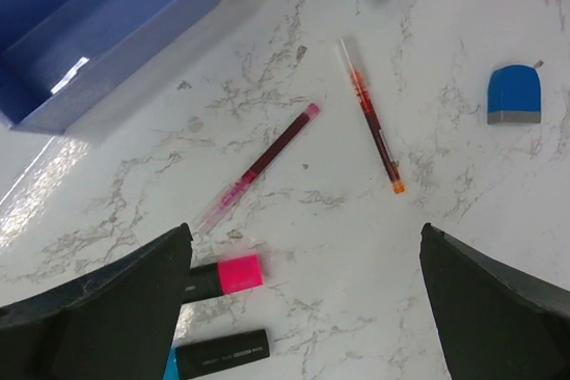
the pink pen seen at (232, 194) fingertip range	0.189 meters
